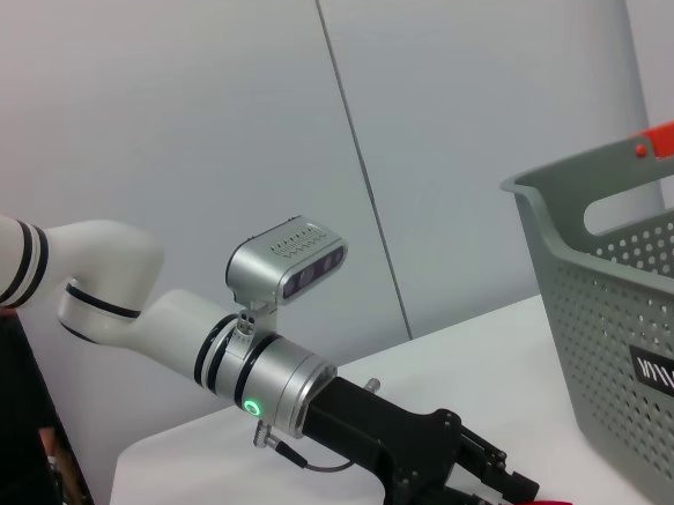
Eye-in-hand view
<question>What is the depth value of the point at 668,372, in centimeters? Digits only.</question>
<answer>34.9</answer>
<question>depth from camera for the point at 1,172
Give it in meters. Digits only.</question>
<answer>0.721</answer>
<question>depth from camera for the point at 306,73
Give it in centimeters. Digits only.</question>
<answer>76.7</answer>
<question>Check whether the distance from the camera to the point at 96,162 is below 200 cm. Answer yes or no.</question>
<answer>Yes</answer>
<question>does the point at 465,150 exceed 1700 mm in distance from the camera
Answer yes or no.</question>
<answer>No</answer>
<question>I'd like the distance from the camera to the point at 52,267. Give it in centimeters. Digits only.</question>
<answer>44.7</answer>
